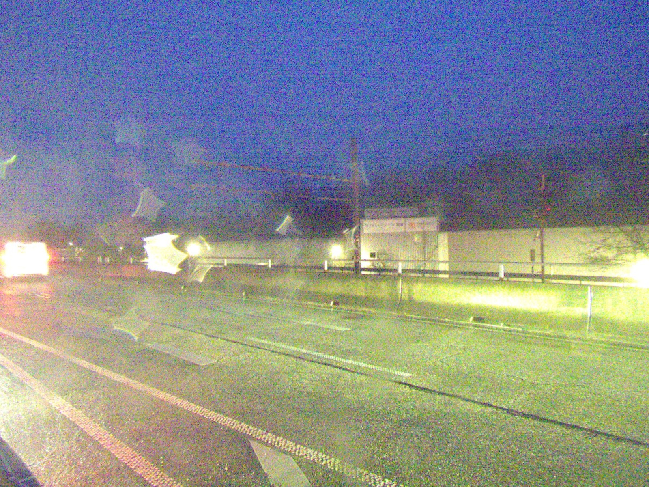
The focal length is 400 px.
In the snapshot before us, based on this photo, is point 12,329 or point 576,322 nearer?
point 576,322

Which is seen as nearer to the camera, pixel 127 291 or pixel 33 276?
pixel 127 291

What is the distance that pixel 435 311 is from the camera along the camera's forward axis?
27.0ft

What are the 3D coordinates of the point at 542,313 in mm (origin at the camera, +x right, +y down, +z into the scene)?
(3763, 1175, 7085)

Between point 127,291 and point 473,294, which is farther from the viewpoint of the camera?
point 127,291

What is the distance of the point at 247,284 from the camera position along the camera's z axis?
1240 centimetres

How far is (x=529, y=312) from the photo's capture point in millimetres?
7205

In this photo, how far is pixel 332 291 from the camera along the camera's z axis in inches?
401

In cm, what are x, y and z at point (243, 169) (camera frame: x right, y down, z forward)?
(-443, -394, 2206)

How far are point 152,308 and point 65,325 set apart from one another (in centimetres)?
233

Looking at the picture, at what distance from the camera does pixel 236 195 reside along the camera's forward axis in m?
21.7

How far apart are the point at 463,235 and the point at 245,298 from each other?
116ft

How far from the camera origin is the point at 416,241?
53731 mm

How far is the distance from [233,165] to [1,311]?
43.0ft

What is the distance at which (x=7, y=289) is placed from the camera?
53.0 feet

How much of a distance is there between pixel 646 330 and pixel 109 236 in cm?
7921

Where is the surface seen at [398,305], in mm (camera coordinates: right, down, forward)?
(1617, 1322, 8895)

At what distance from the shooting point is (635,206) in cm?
2433

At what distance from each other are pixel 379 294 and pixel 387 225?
1661 inches

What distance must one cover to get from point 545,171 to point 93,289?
685 inches

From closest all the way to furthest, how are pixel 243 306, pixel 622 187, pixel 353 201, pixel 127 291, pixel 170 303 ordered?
pixel 243 306, pixel 170 303, pixel 127 291, pixel 622 187, pixel 353 201

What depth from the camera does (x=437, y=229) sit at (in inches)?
1973

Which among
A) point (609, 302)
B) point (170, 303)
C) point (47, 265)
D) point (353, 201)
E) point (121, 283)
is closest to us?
point (609, 302)
